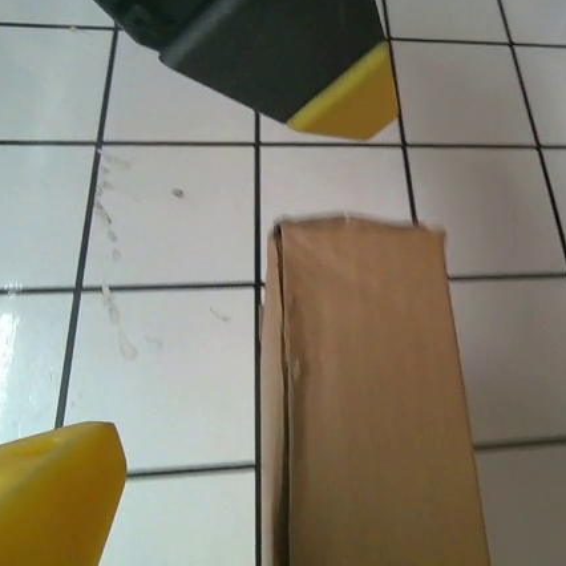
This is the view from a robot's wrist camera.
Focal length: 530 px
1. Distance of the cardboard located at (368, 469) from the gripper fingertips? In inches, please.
1.3
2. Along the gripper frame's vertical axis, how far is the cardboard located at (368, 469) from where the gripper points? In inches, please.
down 1.1
